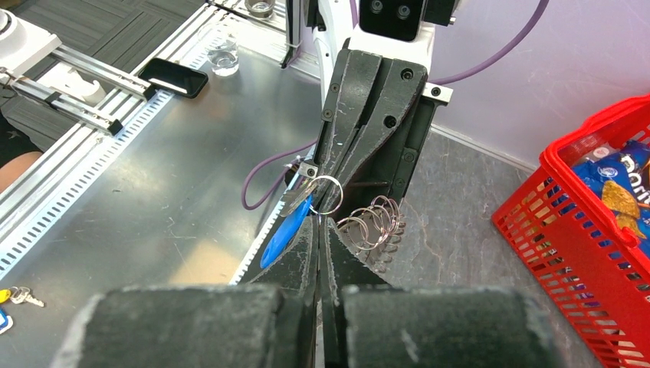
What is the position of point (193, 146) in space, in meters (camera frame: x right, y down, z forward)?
(-0.274, -0.081, 0.694)

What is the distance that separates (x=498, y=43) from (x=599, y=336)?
20.89 inches

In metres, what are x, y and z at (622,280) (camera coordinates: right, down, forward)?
(0.407, 0.130, 0.445)

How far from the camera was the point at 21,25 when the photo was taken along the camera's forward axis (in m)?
0.706

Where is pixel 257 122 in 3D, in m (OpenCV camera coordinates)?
(-0.148, -0.139, 0.733)

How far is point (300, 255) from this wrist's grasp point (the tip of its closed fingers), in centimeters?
5.2

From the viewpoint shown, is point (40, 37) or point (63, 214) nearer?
point (63, 214)

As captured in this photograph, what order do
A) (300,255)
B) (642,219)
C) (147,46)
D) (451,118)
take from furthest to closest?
(147,46) > (451,118) > (642,219) > (300,255)

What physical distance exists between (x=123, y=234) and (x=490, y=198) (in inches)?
28.60

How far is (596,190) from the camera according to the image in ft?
1.734

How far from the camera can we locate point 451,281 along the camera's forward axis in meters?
0.611

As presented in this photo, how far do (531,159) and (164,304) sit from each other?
2.900 feet

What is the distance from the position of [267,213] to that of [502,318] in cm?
62.2

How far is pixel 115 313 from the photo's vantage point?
0.033 m

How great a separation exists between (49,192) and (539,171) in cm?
86.2

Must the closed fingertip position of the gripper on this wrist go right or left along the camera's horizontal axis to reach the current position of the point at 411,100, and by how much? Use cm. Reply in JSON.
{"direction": "right", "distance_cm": 5.4}

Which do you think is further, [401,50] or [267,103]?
[267,103]

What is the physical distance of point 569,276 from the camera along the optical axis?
1.749 ft

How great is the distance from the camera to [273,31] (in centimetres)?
86.4

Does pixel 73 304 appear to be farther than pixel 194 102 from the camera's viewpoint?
No

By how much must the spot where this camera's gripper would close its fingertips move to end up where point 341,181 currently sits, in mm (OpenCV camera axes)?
(11, -19, 22)

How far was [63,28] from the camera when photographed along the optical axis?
1901mm

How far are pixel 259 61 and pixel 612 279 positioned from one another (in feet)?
2.619

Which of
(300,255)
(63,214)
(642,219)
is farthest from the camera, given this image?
(63,214)

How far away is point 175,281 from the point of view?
1.872ft

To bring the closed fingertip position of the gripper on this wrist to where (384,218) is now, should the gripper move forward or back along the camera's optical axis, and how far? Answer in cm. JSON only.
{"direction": "forward", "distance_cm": 5.1}

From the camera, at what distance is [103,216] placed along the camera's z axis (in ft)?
2.005
